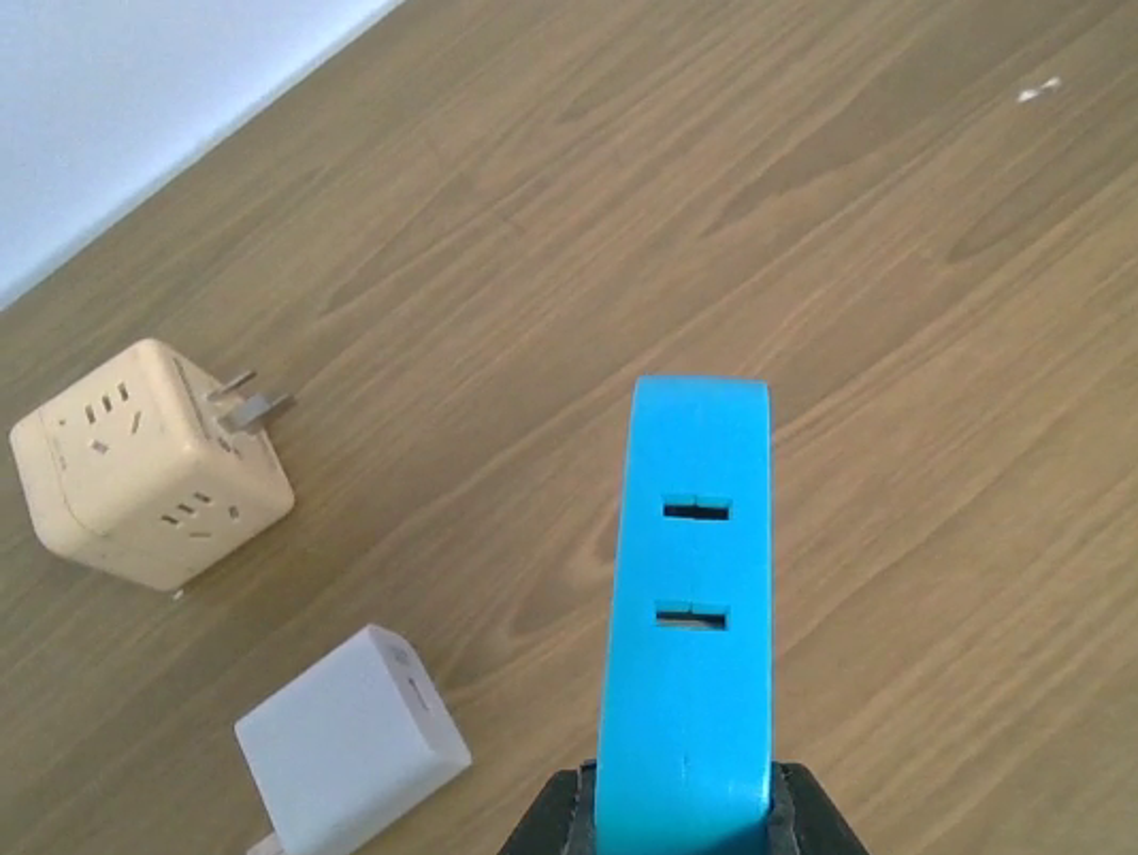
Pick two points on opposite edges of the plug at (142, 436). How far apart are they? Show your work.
Real span ≈ 7.2 cm
Edge pixels: (97, 368), (222, 556)
Span in the image = √((222 − 97)² + (556 − 368)²) = 226 px
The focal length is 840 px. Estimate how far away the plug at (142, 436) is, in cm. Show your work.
Distance = focal length × real span ÷ span in the image = 840 × 7.2 ÷ 226 = 26.8 cm
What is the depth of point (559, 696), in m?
0.260
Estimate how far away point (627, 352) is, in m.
0.298
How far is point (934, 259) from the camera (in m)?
0.285
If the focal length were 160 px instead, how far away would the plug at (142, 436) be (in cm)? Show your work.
Distance = focal length × real span ÷ span in the image = 160 × 7.2 ÷ 226 = 5.1 cm
